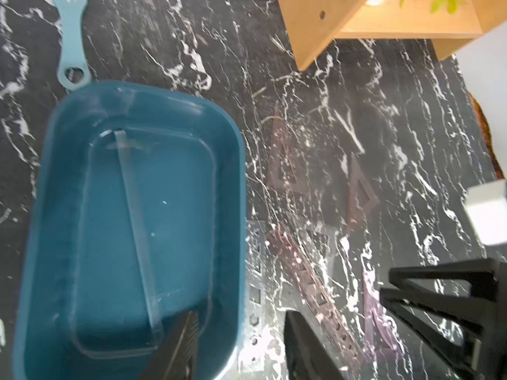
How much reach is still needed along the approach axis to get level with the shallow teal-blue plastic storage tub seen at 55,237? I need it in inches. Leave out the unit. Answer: 4.1
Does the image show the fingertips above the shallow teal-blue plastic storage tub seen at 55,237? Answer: no
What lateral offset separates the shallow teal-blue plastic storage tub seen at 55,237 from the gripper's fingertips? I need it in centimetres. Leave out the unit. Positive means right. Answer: -15.9
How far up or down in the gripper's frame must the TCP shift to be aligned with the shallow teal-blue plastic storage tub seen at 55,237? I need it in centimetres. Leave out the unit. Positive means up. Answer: -4.0
